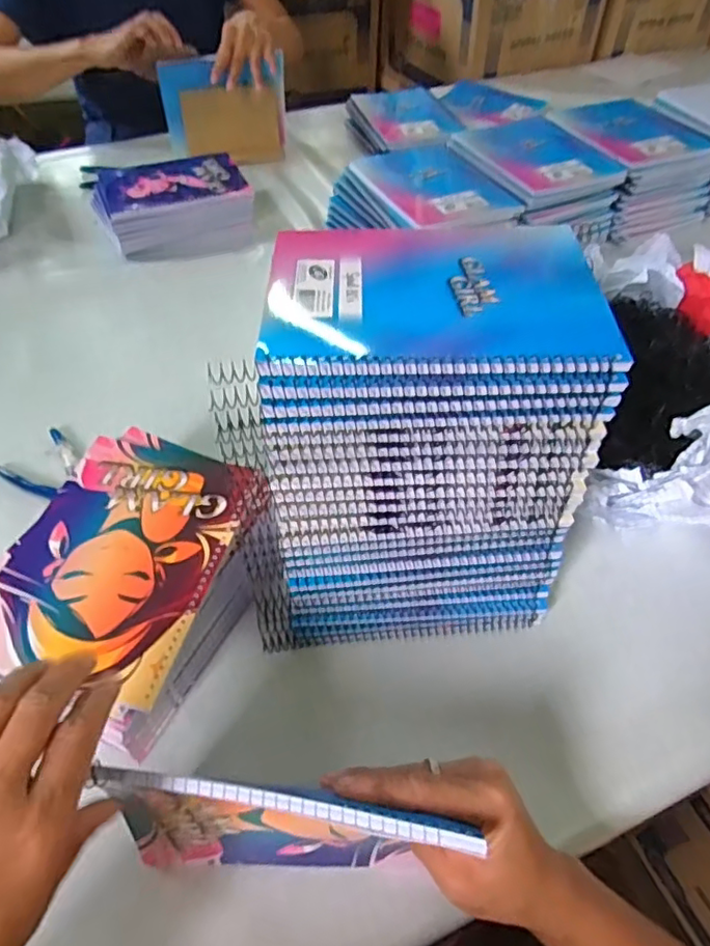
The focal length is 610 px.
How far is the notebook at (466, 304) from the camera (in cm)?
36.5
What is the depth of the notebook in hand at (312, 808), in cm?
33.2
